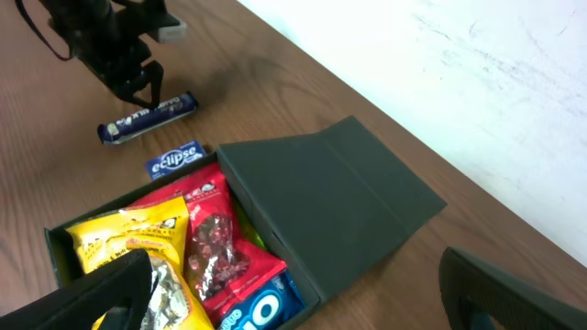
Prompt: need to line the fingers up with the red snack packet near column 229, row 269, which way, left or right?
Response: left

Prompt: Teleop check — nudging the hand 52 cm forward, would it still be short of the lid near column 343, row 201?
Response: no

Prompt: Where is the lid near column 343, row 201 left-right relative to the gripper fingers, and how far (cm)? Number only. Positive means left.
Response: -6.5

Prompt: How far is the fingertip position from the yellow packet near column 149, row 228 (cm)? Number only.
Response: 24.4

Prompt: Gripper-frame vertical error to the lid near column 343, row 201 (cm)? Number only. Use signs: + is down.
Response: 13.0

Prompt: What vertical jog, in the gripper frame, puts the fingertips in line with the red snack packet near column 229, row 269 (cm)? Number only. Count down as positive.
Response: 14.4

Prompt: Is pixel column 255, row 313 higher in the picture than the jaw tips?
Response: no

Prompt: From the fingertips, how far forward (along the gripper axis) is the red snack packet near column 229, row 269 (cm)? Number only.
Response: 15.0

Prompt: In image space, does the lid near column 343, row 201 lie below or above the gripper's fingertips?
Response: above

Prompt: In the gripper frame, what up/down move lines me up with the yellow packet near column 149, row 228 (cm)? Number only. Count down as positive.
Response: 10.9

